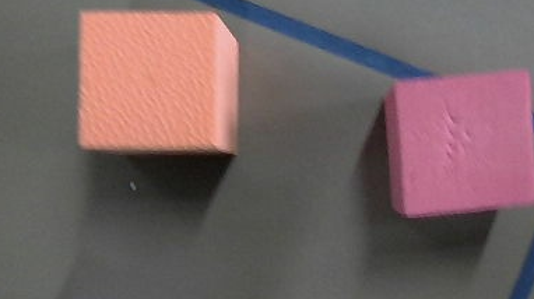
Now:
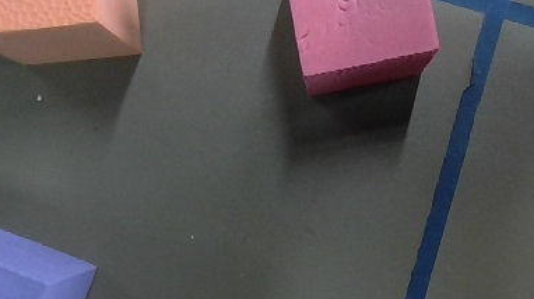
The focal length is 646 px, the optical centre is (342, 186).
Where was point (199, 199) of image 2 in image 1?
[276, 297]
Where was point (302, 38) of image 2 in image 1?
[408, 179]
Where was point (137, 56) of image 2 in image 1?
[231, 156]
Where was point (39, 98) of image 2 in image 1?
[134, 187]
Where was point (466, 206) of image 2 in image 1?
out of view
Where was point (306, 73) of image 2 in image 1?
[408, 212]
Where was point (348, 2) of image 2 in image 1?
[456, 149]
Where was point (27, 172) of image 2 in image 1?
[113, 255]
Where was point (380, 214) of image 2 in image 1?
out of view
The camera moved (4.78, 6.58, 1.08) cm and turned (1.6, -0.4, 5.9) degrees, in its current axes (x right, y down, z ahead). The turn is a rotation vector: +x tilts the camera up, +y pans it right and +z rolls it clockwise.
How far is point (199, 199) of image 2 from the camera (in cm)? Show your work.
Same point in image 1: (276, 297)
Lens distortion: small
Corrected for the turn = (276, 297) rotated by (-1.6, 0.4, -5.9) degrees = (293, 322)
Shift in y = 322 - 199 = 123 px
Pixels from centre = 322 - 186 = 136 px
Depth = (focal length * move down - pixels from centre * move ahead) / shift = (646 * 6.58 - 136 * 1.08) / 123 = (4250.68 - 146.88) / 123 = 4103.8 / 123 = 33.4 cm
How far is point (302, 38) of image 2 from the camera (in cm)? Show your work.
Same point in image 1: (408, 179)
Lens distortion: small
Corrected for the turn = (408, 179) rotated by (-1.6, 0.4, -5.9) degrees = (412, 190)
Shift in y = 190 - 38 = 152 px
Pixels from centre = 190 - 186 = 4 px
Depth = (focal length * move down - pixels from centre * move ahead) / shift = (646 * 6.58 - 4 * 1.08) / 152 = (4250.68 - 4.32) / 152 = 4246.36 / 152 = 27.9 cm
